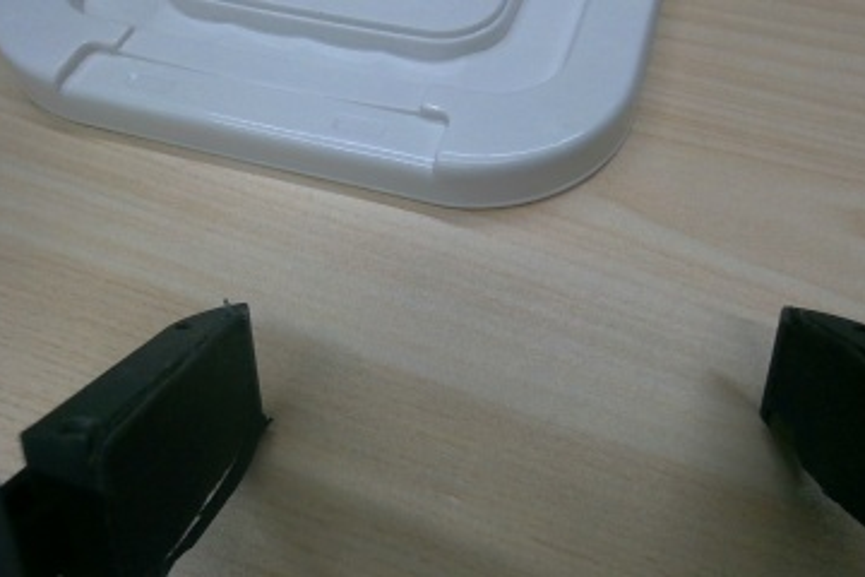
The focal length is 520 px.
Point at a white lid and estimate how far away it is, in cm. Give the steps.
Location: (448, 102)
Edges: (37, 103), (630, 103)
Size in pixels = 630 - 37 = 593 px
True size ~ 14.4 cm
Distance from the camera = focal length * true size / size in pixels = 520 * 14.4 / 593 = 12.6 cm
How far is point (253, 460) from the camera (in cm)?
9.4
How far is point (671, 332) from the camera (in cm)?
10.4
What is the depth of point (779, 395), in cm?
8.3
